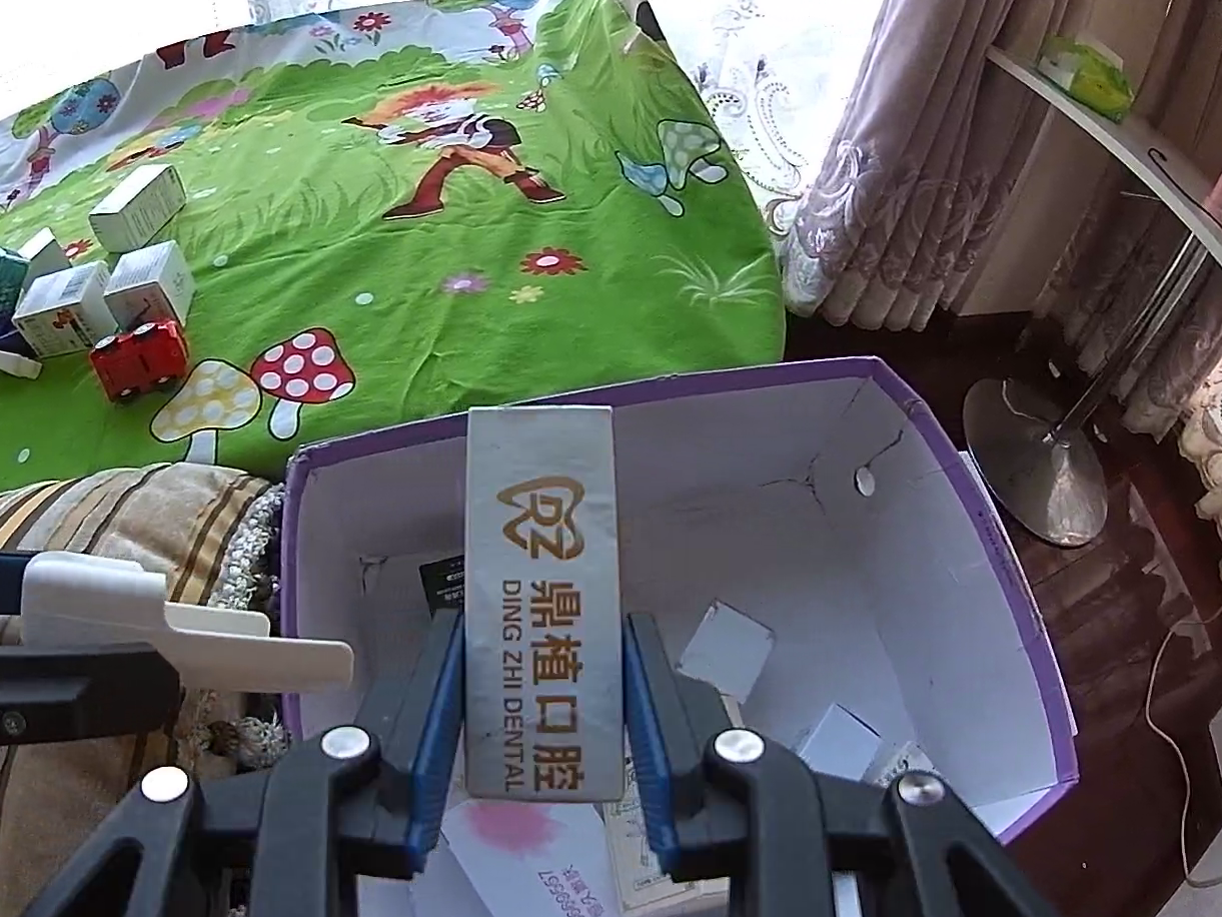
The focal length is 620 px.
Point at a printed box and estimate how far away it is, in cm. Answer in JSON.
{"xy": [544, 718], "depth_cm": 10.6}
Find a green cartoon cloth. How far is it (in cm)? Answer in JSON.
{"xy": [444, 202], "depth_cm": 37.9}
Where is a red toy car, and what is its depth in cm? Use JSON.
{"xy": [138, 360], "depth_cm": 27.0}
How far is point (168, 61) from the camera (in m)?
0.52
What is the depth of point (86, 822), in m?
0.10
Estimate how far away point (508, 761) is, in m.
0.10
